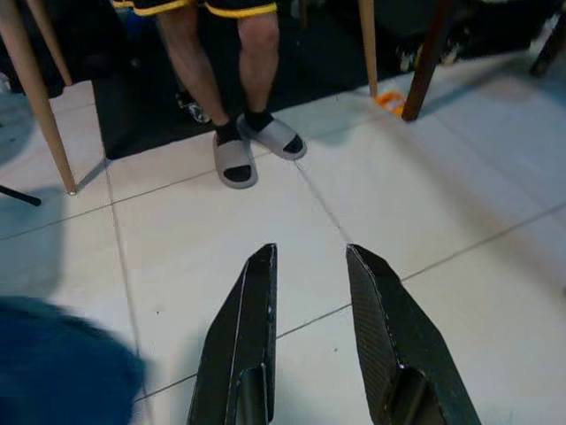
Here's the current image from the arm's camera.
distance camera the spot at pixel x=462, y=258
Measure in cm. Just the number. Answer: 91.6
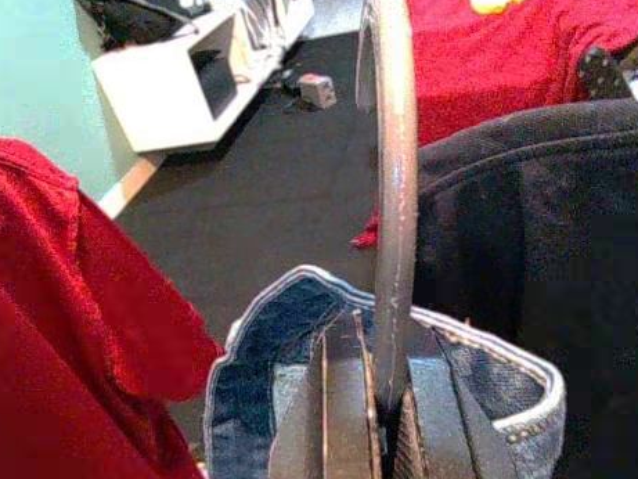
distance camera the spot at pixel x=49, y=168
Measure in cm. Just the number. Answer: 40.5
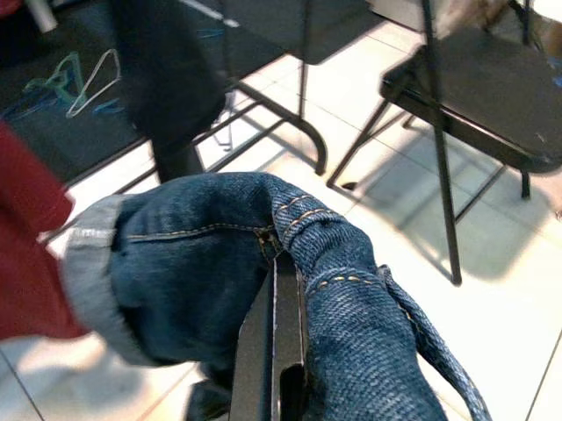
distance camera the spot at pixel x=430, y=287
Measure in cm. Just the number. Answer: 85.8
